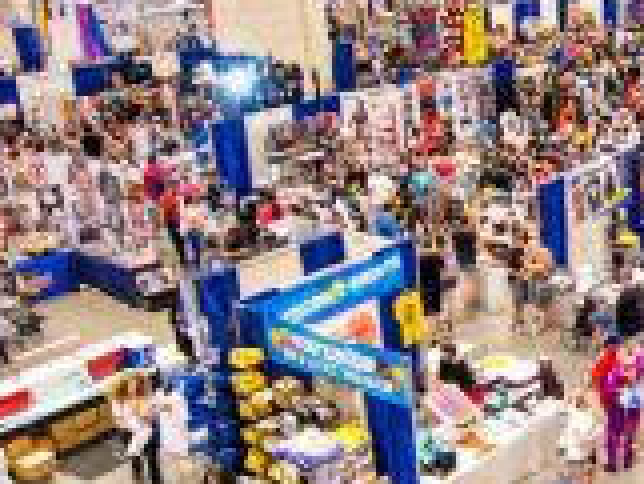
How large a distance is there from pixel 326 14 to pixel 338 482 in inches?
759

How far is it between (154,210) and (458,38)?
43.5 ft

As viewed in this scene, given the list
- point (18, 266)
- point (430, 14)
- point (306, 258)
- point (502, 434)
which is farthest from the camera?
point (430, 14)

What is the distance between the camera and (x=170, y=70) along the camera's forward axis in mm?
25284

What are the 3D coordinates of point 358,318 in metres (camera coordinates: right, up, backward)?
(0.35, -0.67, -11.12)

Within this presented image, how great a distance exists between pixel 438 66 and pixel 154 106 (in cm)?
645

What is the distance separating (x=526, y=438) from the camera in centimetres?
1051

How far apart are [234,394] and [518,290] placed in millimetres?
4502

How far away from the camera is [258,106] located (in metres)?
21.1

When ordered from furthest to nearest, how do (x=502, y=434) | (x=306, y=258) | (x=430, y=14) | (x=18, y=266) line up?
1. (x=430, y=14)
2. (x=18, y=266)
3. (x=306, y=258)
4. (x=502, y=434)

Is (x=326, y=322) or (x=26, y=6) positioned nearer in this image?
(x=326, y=322)

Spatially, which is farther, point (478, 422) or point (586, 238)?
point (586, 238)

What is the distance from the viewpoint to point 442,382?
36.1 feet

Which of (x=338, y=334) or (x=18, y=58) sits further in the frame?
(x=18, y=58)

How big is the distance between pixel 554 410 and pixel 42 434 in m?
4.64

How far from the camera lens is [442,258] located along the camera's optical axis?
14.5 meters

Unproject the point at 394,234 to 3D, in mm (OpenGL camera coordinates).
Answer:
(880, 93, -14853)

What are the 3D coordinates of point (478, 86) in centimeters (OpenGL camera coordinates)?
(268, 270, -2115)

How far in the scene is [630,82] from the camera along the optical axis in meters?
23.0

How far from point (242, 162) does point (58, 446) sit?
7828 mm

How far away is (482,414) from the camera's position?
10.8m

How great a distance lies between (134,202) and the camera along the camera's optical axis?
16.1 metres

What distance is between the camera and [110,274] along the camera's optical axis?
16382mm
